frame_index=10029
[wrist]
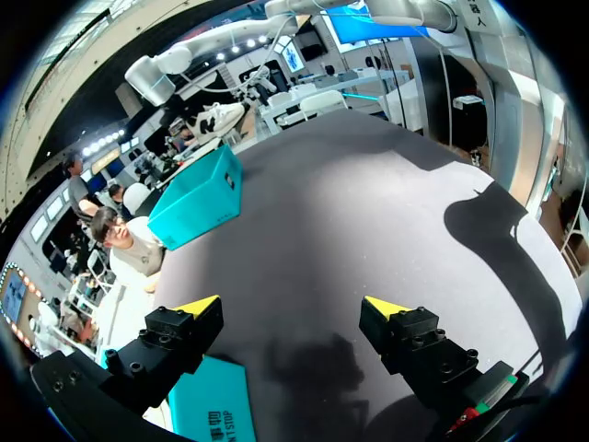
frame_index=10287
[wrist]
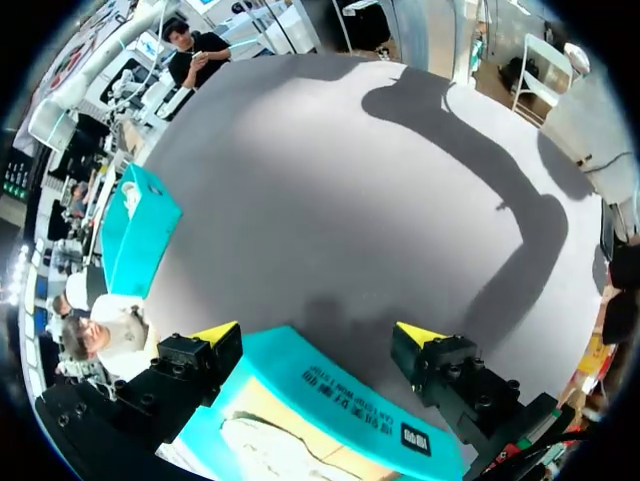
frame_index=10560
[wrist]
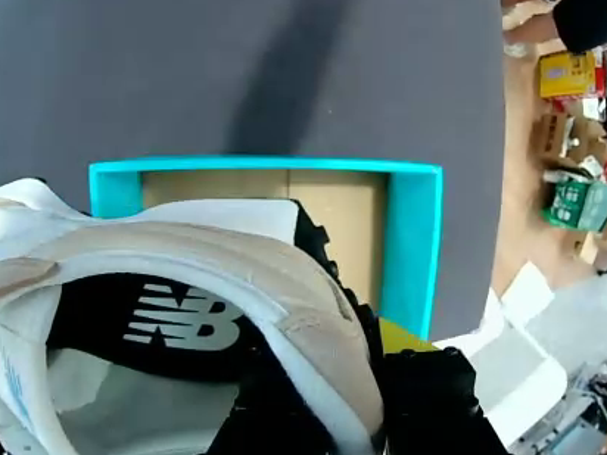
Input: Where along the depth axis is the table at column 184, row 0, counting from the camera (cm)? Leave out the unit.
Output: 34.4
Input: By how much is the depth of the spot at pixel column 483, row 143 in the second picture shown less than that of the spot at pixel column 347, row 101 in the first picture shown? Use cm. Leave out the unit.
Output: 349.3
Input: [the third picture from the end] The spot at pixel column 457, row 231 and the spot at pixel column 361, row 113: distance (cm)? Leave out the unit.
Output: 78.8
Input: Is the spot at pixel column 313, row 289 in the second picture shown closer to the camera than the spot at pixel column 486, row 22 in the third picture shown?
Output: Yes
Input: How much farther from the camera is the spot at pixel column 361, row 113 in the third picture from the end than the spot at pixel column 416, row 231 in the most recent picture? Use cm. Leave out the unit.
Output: 43.9
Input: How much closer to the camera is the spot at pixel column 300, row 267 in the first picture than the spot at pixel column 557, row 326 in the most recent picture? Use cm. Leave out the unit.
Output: 134.6
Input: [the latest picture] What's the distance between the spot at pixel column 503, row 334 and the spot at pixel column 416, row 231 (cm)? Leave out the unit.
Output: 102.0
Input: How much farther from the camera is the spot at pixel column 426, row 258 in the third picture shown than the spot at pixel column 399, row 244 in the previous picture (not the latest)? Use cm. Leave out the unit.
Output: 4.9
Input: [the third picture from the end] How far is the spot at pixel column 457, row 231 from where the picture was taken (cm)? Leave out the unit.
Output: 25.2
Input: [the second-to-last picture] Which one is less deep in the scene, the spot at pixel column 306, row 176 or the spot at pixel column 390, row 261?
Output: spot at pixel column 390, row 261
